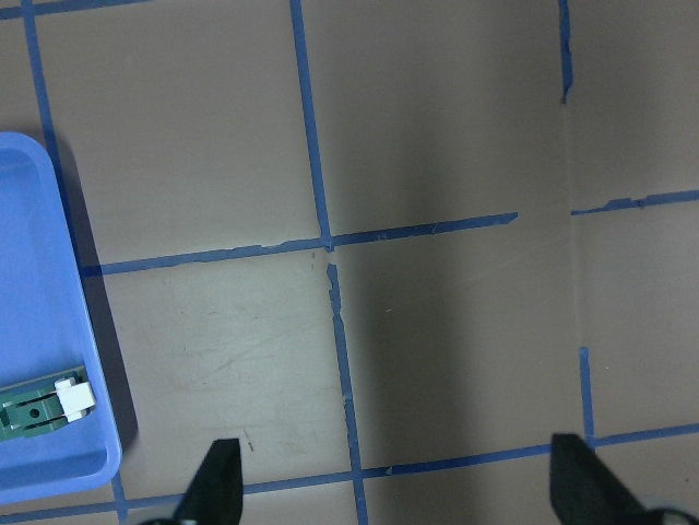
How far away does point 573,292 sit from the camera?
50.3cm

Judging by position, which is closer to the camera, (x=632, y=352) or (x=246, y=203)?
(x=246, y=203)

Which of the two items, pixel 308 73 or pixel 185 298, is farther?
pixel 185 298

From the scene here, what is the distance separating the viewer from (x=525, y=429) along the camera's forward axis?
1.741 feet

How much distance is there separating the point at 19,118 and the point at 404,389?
43.7cm

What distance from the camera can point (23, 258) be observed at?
474mm

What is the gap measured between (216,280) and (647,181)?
16.52 inches

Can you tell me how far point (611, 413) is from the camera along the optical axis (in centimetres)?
53.1

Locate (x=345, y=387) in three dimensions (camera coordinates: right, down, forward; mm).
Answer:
(-12, 126, 514)

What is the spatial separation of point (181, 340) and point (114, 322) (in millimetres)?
66

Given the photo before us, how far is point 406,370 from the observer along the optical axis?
1.681 feet

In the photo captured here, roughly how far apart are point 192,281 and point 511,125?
0.33m

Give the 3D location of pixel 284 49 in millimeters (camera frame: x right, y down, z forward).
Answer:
(-64, -187, 448)

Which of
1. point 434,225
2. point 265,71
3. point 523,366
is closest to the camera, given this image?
point 265,71

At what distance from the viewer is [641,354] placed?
20.44 inches

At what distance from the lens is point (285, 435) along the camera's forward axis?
1.711 feet

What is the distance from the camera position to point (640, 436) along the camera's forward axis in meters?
0.54

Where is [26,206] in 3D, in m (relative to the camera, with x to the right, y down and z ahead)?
(-0.301, -0.052, 0.464)

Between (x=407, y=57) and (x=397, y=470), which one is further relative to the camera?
(x=397, y=470)

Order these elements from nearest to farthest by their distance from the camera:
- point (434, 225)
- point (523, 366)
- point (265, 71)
point (265, 71) → point (434, 225) → point (523, 366)

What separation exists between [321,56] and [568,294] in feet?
1.07

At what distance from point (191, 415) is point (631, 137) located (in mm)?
503

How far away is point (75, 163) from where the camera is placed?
46.0 centimetres
